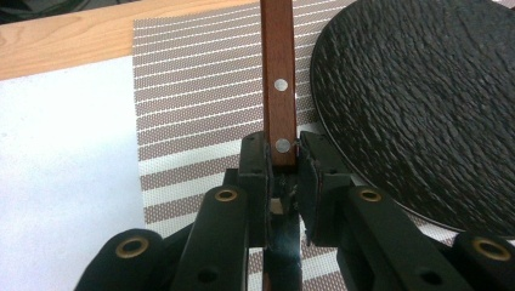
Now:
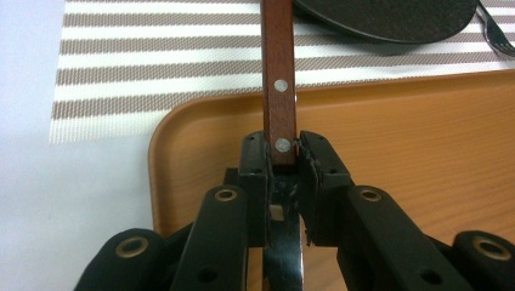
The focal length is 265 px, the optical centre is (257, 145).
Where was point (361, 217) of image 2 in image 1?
on the gripper
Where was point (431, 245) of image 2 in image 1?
on the gripper
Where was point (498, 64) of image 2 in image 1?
out of view
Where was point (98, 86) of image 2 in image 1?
out of view
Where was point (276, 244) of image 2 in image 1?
on the gripper
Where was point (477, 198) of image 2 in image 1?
out of view
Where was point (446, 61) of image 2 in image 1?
out of view
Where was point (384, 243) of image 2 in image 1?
on the gripper
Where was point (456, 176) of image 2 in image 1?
out of view
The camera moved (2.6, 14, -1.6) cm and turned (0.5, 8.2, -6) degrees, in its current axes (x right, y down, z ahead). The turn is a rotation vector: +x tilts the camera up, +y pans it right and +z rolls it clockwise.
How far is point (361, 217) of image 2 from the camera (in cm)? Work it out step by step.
Match in image 1: it moves with the camera, so can't triangulate
Depth ≈ 6.2 cm
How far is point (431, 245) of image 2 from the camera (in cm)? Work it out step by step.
Match in image 1: it moves with the camera, so can't triangulate
Depth ≈ 5.3 cm
